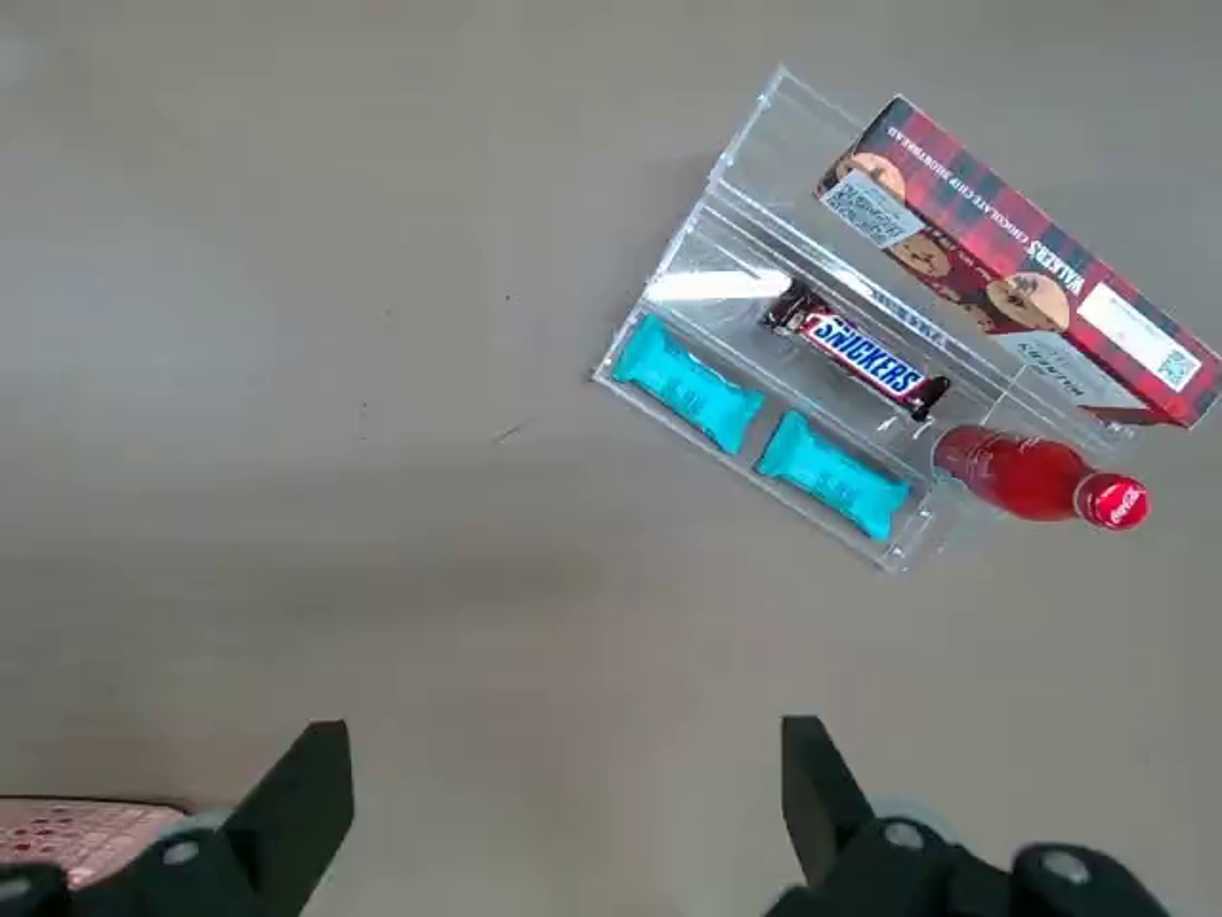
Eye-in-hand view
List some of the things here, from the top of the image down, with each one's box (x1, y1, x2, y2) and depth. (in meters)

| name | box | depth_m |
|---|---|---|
| clear plastic tray | [594, 69, 1130, 571] | 0.606 |
| red cookie box | [817, 97, 1222, 428] | 0.393 |
| Snickers candy bar | [764, 281, 951, 422] | 0.543 |
| turquoise wrapped snack | [613, 315, 764, 455] | 0.600 |
| turquoise wrapped snack | [756, 411, 909, 543] | 0.608 |
| red bottle | [934, 426, 1149, 529] | 0.442 |
| pink perforated object | [0, 799, 185, 888] | 0.615 |

